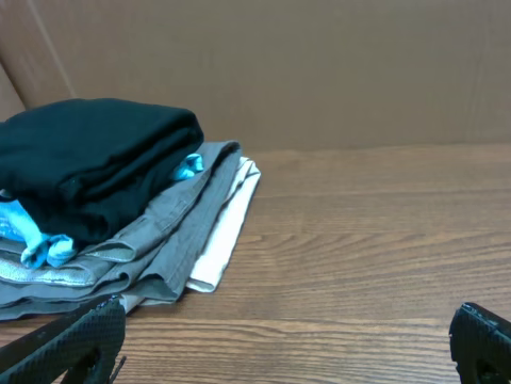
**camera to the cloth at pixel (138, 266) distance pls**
11.5 inches

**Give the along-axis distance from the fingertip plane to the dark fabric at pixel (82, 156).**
9.0 inches

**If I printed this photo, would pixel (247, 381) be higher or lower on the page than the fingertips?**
lower

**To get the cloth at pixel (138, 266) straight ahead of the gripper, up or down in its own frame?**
down

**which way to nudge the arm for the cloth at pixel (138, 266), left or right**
left

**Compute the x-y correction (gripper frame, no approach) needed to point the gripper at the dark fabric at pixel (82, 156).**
7.6 inches to the left / 1.5 inches down

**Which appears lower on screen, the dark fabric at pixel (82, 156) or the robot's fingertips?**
the robot's fingertips

